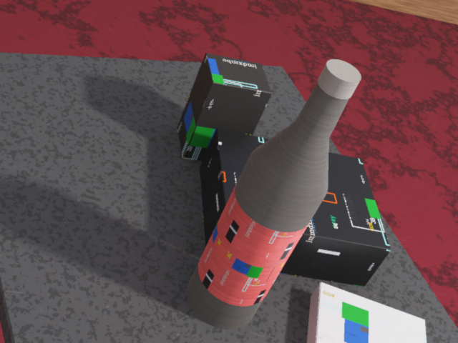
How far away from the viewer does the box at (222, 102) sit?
852 millimetres

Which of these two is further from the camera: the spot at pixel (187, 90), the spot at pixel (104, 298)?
The spot at pixel (187, 90)

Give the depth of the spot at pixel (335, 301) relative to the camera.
776 millimetres

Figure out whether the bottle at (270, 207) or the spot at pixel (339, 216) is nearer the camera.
The bottle at (270, 207)

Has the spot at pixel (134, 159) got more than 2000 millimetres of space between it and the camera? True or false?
False

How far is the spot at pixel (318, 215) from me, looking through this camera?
804 millimetres

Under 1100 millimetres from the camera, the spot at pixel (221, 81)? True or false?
True

